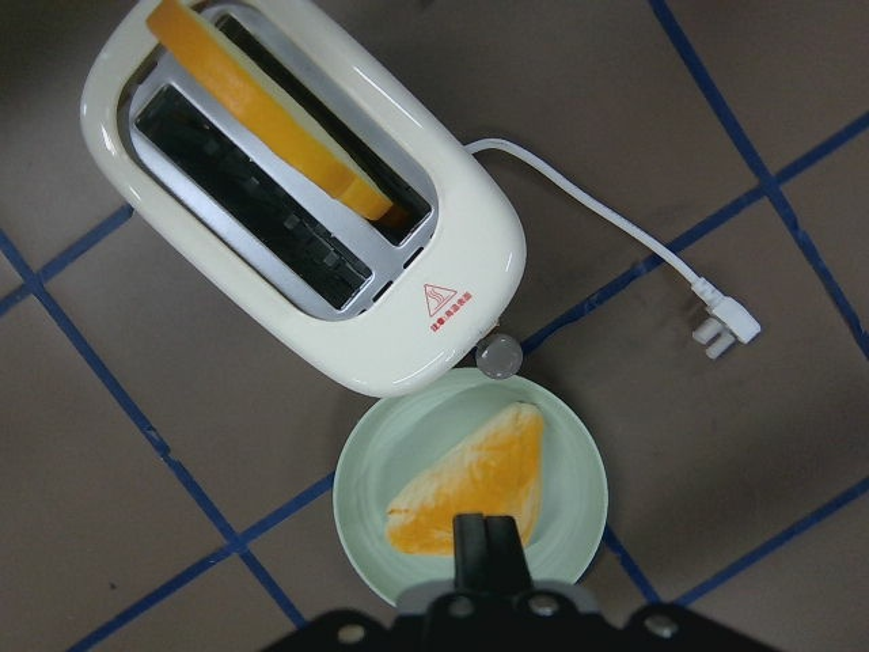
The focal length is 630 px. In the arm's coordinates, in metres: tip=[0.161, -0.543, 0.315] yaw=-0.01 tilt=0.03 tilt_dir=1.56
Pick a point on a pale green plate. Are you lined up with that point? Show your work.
Pale green plate: at (405, 431)
Going straight down, the gripper lands at: (455, 372)
Error right in the picture ≈ -0.038 m
Error up in the picture ≈ -0.045 m
Picture right, in the arm's axes = (cos(yaw), sin(yaw)) = (cos(-0.01), sin(-0.01)) = (1.000, -0.010)
Picture up, in the arm's axes = (-sin(yaw), cos(yaw)) = (0.010, 1.000)
Move = error right * picture right + error up * picture up = -0.038 * (1.000, -0.010) + (-0.045) * (0.010, 1.000) = (-0.038, -0.045) m
New position = tip + move = (0.161, -0.543) + (-0.038, -0.045) = (0.123, -0.588) m
Length of the move = sqrt((-0.038)^2 + (-0.045)^2) = 0.059 m
Lined up (within 0.02 m)? 0.059 >= 0.02, so no
